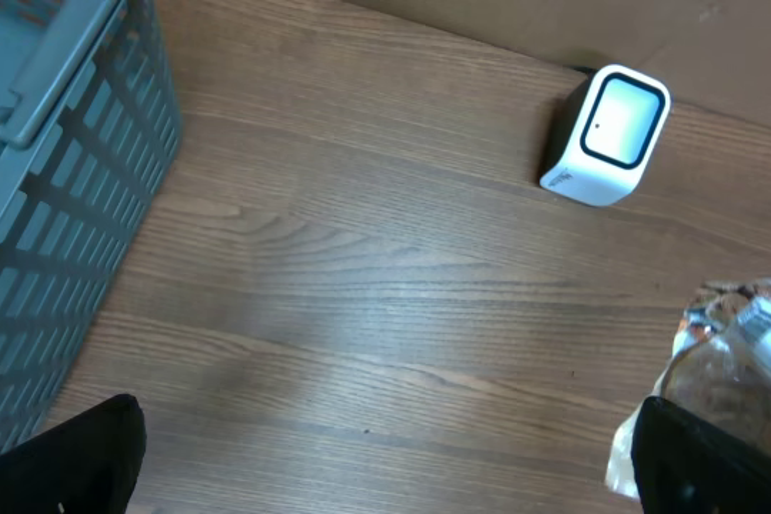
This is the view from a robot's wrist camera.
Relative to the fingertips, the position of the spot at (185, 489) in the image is lower.
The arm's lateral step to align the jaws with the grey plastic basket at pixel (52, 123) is 5.5 inches to the left.
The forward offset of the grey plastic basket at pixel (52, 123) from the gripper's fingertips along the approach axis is 5.1 inches.
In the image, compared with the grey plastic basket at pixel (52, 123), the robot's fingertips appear lower.
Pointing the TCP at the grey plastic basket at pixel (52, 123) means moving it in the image up.
